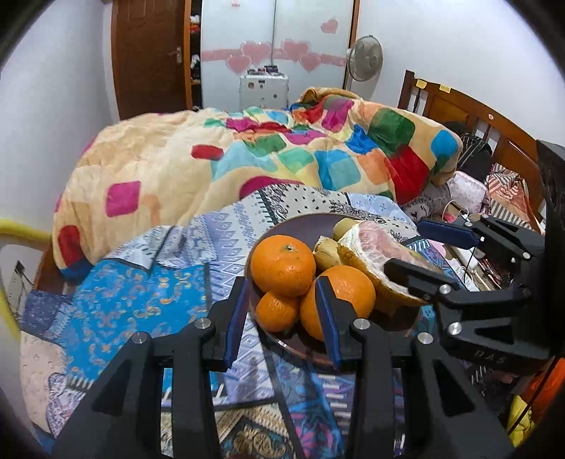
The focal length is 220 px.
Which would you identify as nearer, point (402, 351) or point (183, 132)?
point (402, 351)

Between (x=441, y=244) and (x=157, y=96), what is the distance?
263.6 centimetres

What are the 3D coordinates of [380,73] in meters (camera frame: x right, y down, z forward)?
(0.828, -1.316, 1.365)

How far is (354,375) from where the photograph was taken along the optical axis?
153mm

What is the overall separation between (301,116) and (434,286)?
0.965 m

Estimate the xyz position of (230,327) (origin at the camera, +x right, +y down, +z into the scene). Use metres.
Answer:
(-0.021, 0.040, 0.079)

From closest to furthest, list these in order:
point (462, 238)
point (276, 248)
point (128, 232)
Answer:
point (462, 238) < point (276, 248) < point (128, 232)

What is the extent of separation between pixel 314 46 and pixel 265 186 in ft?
6.296

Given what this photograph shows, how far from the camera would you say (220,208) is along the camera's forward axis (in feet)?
1.214

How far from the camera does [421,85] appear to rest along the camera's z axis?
102.8 centimetres

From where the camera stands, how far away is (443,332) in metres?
0.075

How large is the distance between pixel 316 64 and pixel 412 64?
896 mm

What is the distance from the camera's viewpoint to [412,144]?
509mm

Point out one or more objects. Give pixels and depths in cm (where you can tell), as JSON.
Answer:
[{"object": "fan", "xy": [363, 59], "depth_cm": 118.6}, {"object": "dark round plate", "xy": [300, 222], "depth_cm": 27.9}, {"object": "wooden headboard", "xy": [476, 117]}, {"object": "colourful patchwork blanket", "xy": [282, 159], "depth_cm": 50.8}, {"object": "small orange", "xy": [277, 312], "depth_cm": 15.6}]

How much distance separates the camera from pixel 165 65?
1531 millimetres

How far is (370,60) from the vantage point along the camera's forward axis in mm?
1198

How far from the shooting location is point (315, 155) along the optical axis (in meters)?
0.505

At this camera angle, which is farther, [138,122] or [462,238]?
[138,122]
